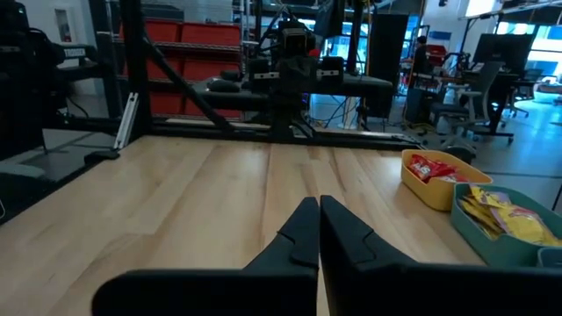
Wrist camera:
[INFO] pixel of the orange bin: [424, 190]
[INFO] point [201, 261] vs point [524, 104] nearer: Point [201, 261]
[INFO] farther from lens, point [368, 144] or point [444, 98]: Point [444, 98]
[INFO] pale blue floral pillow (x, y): Can't see any pale blue floral pillow
